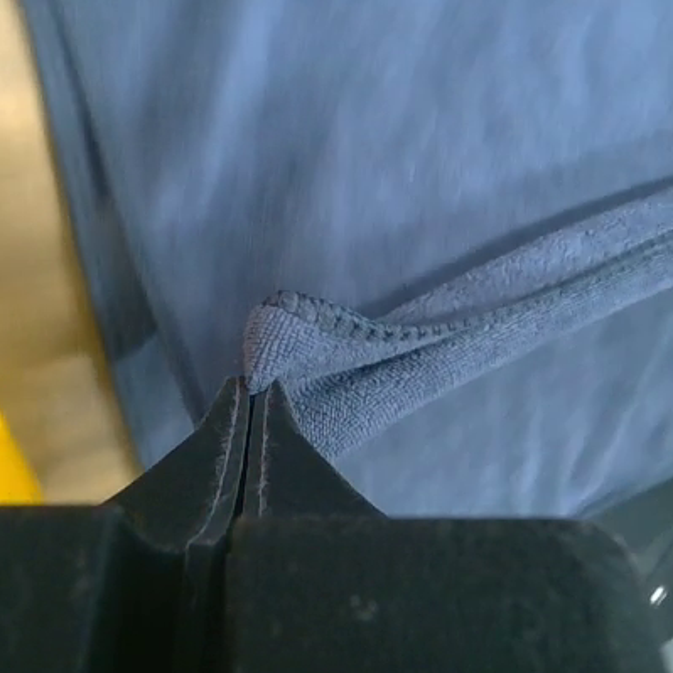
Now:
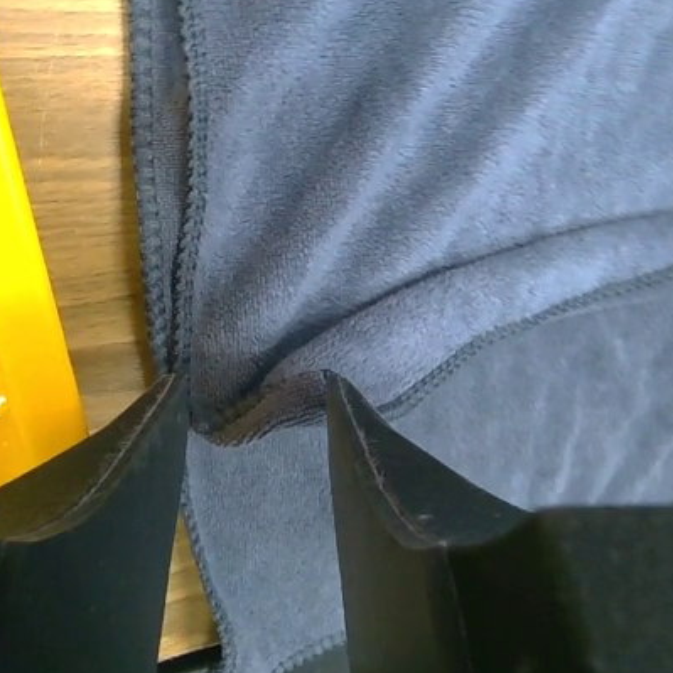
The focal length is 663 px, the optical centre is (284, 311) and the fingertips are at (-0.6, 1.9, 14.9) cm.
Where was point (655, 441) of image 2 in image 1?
[615, 409]
